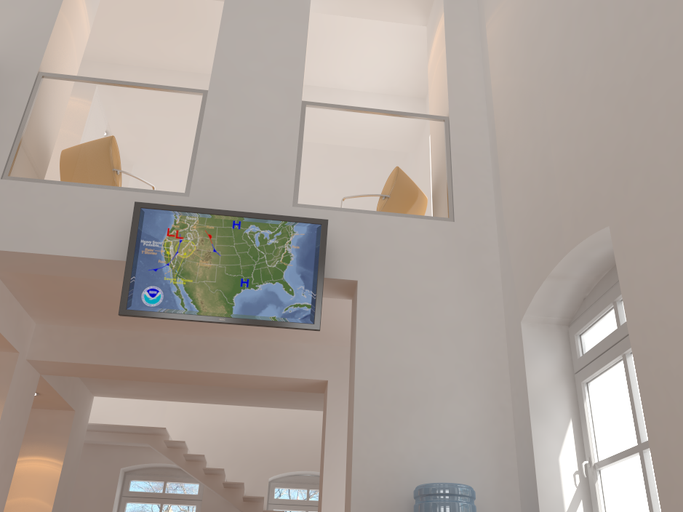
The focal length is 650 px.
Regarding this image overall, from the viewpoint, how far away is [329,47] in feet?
26.6

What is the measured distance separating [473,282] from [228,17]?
333 cm

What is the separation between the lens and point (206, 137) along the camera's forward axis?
17.4 ft

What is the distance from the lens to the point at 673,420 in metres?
2.64

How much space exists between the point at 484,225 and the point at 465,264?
0.41m

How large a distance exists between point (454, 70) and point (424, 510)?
3.95 meters

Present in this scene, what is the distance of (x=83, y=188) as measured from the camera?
16.3ft

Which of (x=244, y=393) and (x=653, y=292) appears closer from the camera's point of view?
(x=653, y=292)

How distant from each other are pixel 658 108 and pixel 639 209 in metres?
0.47

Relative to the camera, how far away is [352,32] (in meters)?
7.87

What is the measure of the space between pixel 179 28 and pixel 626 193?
6.33m

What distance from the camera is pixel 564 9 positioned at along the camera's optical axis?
4.21 m

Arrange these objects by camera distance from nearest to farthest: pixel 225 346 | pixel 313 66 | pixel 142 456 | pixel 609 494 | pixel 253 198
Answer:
pixel 609 494
pixel 253 198
pixel 225 346
pixel 313 66
pixel 142 456

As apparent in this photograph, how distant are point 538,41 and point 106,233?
3.44 metres

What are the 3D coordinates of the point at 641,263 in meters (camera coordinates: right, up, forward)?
(1.41, -0.04, 3.00)

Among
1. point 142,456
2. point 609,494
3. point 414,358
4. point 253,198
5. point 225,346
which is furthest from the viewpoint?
point 142,456

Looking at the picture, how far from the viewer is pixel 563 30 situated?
13.8 feet

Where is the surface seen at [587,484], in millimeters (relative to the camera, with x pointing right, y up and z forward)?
(1539, -1427, 3990)

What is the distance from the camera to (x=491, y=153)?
554 cm

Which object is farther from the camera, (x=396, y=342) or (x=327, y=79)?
(x=327, y=79)

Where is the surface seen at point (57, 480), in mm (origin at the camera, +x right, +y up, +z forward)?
(-3546, -2807, 8088)

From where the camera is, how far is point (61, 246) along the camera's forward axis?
4.71m

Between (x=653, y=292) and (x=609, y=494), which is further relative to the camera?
(x=609, y=494)
